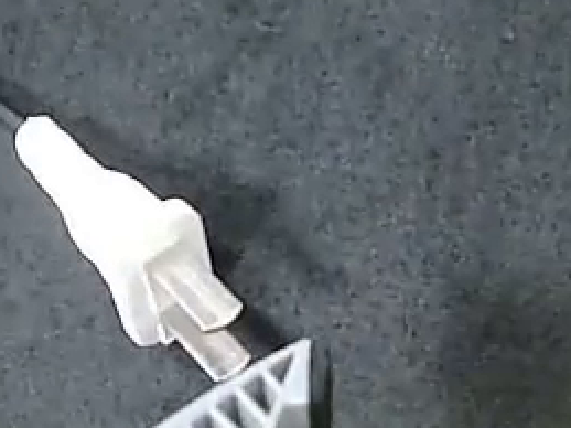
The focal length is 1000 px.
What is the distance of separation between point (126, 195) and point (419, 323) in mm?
46

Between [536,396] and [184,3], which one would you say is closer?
[536,396]

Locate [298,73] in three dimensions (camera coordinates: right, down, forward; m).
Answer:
(0.002, -0.021, 0.153)

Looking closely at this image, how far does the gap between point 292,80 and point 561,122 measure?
42mm

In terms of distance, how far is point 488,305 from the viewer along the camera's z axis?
137 millimetres

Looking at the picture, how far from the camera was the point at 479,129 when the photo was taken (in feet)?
0.459

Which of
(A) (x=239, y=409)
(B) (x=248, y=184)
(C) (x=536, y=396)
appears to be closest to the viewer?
(A) (x=239, y=409)

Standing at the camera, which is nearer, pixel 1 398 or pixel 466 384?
pixel 466 384

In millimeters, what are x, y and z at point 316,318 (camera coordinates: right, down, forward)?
(5, 15, 148)

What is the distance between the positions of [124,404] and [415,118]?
6.4cm

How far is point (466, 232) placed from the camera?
5.49 inches

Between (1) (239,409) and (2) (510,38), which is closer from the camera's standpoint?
(1) (239,409)

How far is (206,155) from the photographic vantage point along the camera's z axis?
0.159 meters

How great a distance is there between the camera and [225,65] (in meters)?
0.159

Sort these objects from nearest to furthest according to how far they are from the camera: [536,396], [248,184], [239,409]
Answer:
[239,409], [536,396], [248,184]

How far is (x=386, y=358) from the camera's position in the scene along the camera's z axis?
0.143m

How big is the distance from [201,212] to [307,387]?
0.051 meters

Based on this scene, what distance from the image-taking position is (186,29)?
0.532 feet

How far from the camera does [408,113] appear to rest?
14.5 cm

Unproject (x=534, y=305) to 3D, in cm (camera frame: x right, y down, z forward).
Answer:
(3.4, 1.3, 13.5)

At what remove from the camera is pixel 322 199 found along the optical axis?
0.149m

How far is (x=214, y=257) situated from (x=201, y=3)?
4.1 centimetres

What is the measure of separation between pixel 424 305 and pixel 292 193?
0.027 m
